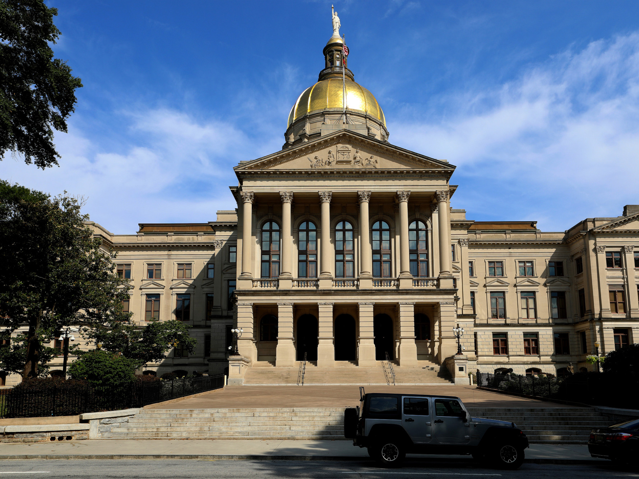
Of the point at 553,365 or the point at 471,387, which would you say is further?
the point at 553,365

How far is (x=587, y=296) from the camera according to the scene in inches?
2372

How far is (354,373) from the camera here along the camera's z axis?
41835mm

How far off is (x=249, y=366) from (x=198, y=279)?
68.2ft

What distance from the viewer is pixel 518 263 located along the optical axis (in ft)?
212

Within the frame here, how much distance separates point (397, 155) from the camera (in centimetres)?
4991

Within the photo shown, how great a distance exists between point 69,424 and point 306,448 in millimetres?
8620

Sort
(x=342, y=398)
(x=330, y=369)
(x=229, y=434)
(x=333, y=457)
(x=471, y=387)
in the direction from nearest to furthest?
1. (x=333, y=457)
2. (x=229, y=434)
3. (x=342, y=398)
4. (x=471, y=387)
5. (x=330, y=369)

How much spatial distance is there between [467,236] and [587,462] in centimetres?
4621

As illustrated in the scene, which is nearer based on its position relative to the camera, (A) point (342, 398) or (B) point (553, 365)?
(A) point (342, 398)

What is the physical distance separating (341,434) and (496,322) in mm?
45649

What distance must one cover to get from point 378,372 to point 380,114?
41123 millimetres

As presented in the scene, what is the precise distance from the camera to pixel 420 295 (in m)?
46.8

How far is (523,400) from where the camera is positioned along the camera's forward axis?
89.5 ft

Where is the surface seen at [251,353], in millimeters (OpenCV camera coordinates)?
(-5364, 8996, 46078)

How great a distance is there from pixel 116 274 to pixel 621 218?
51.6 m

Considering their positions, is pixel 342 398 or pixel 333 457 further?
pixel 342 398

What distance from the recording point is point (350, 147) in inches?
1980

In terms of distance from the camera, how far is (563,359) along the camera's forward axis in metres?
62.0

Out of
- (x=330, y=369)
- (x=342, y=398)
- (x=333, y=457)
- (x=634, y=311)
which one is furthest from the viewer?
(x=634, y=311)

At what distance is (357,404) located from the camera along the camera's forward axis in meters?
25.7

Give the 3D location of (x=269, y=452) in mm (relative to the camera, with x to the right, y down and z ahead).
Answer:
(-1518, 6439, 17688)

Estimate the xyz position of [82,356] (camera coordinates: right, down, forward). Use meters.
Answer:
(-10.11, 5.00, 25.12)
